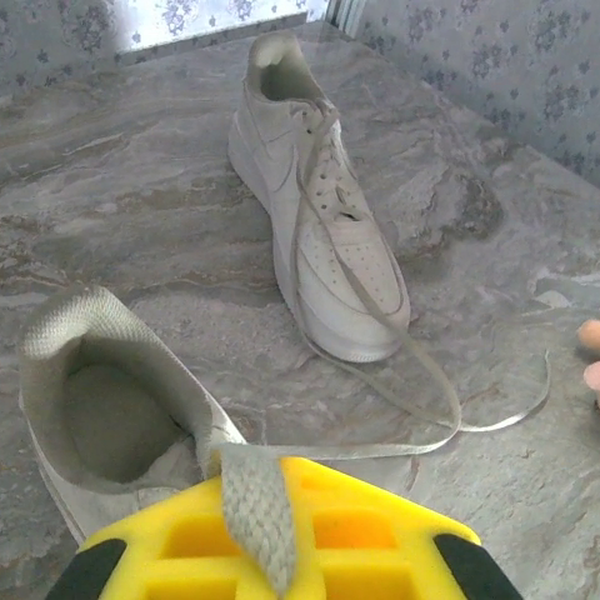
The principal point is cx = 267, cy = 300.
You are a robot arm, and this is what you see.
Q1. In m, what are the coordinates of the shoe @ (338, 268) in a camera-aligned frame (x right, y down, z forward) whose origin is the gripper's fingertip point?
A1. (0.047, -0.057, 0.242)

